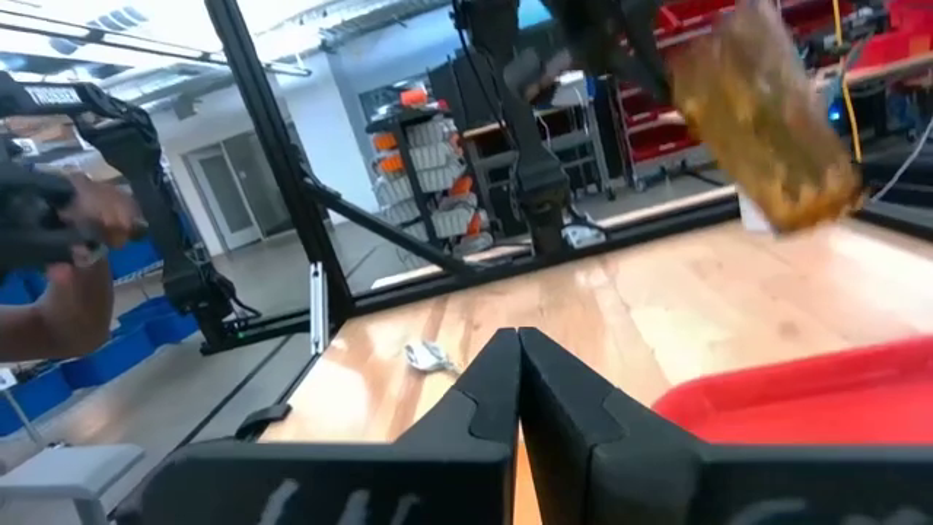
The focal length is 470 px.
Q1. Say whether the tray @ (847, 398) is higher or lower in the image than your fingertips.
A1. lower

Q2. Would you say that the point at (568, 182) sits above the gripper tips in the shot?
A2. yes

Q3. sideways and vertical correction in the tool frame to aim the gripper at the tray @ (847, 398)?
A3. right by 0.245 m, then down by 0.140 m

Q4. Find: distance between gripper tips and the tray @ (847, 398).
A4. approx. 0.328 m

